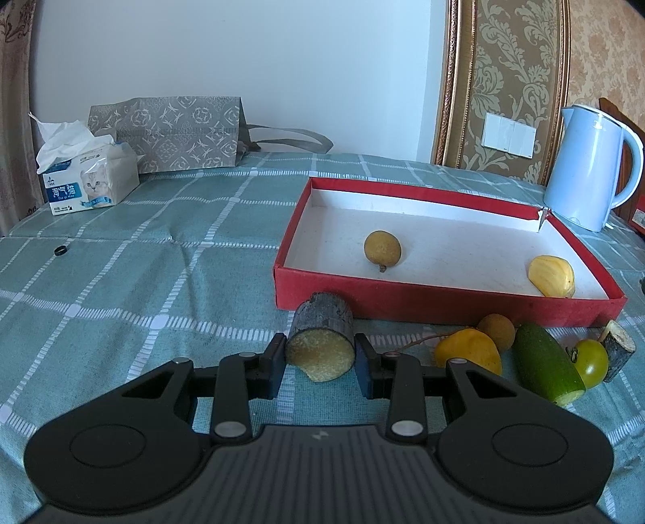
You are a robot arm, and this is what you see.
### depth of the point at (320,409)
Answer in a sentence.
The distance between the camera and the point at (320,409) comes out to 5.6 inches.

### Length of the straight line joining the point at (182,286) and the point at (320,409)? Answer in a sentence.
The 3D distance between the point at (182,286) and the point at (320,409) comes to 5.5 inches.

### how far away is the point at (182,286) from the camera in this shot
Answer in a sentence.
The point at (182,286) appears at a camera distance of 8.3 inches.

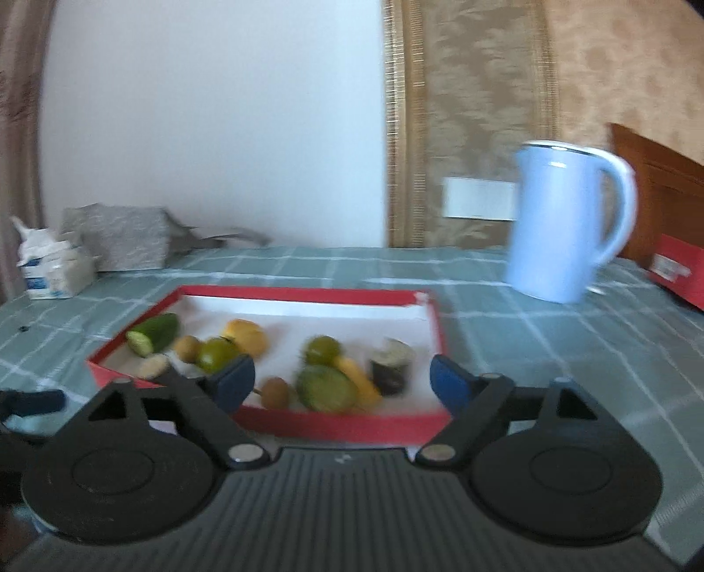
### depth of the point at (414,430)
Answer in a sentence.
The distance between the camera and the point at (414,430) comes out to 7.7 inches.

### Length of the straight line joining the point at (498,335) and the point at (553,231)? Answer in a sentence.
The 3D distance between the point at (498,335) and the point at (553,231) comes to 7.7 inches.

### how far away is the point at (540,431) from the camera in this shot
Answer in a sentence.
The point at (540,431) appears at a camera distance of 2.2 inches.

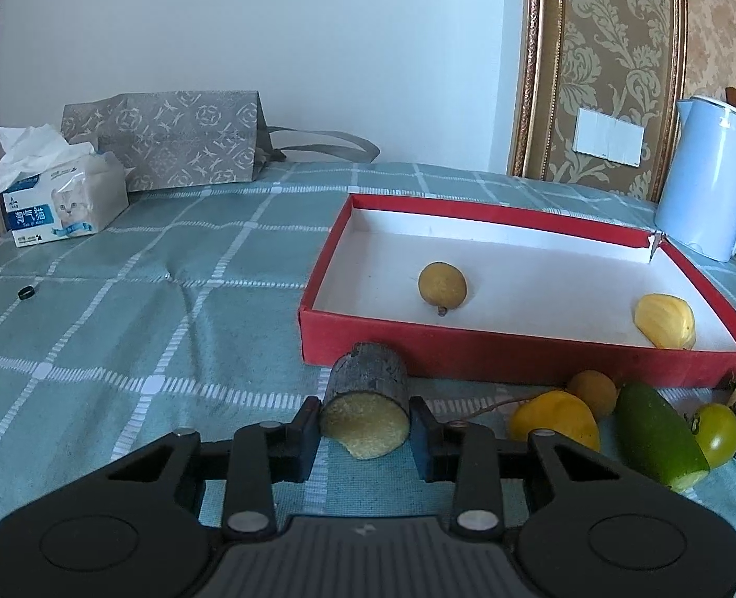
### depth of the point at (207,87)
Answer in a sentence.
The distance between the camera and the point at (207,87) comes out to 25.6 inches.

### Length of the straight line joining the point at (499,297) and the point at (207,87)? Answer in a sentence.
The 3D distance between the point at (499,297) and the point at (207,87) comes to 27.7 inches.

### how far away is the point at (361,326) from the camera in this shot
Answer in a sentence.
The point at (361,326) appears at a camera distance of 7.0 inches.

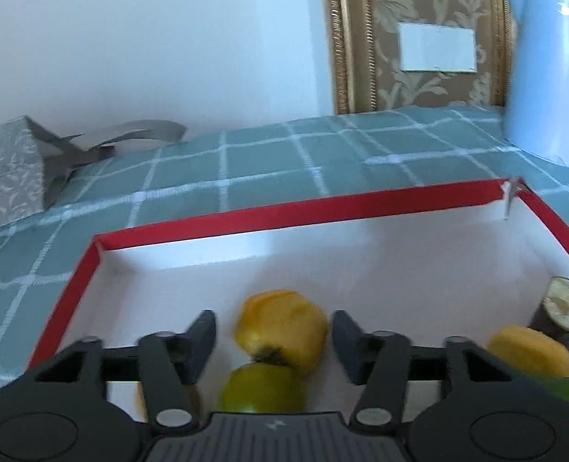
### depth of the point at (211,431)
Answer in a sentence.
The distance between the camera and the point at (211,431) comes out to 2.2 inches.

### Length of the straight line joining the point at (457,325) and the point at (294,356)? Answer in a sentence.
The 3D distance between the point at (457,325) and the point at (294,356) comes to 3.7 inches.

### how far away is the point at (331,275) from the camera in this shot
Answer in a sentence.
The point at (331,275) appears at a camera distance of 8.2 inches.

